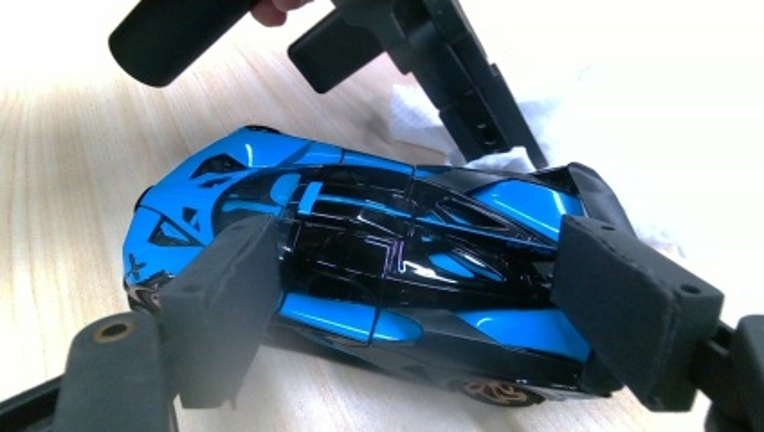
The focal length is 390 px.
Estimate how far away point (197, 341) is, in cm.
6.1
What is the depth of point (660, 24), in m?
0.25
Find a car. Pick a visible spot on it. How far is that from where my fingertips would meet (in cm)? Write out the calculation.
Where the fingertips would meet: pixel (412, 238), depth ≈ 11.2 cm
Car: pixel (417, 245), depth ≈ 10.1 cm
Ahead = object depth − fingertip depth = 10.1 − 11.2 = -1.1 cm
Right of the fingertips ≈ 0.0 cm
Down from the fingertips ≈ 0.1 cm
Total distance = √(ahead² + right² + down²) = √((-1.1)² + 0.0² + 0.1²) = 1.1 cm
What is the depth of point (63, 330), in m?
0.12
